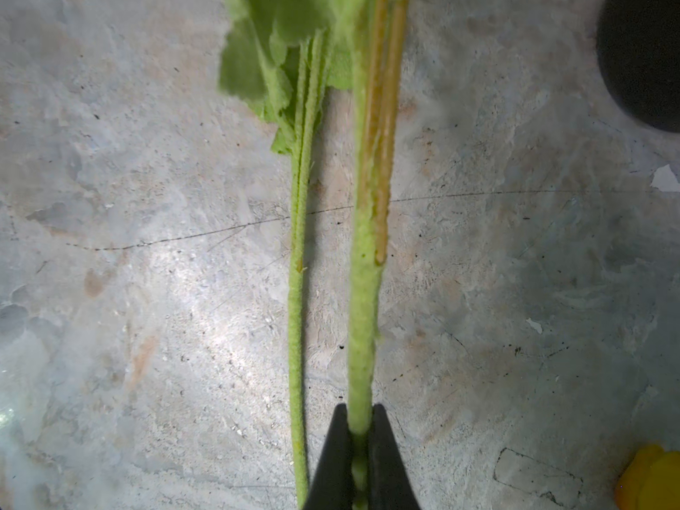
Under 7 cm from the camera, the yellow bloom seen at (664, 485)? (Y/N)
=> N
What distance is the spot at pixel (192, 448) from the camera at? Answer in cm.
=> Roughly 15.8 cm from the viewpoint.
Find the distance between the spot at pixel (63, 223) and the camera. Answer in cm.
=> 15.5 cm from the camera.
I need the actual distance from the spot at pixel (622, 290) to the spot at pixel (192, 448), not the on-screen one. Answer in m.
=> approx 0.257 m
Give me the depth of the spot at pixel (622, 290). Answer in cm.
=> The depth is 16.5 cm.
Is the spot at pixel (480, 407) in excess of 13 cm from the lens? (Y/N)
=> Y
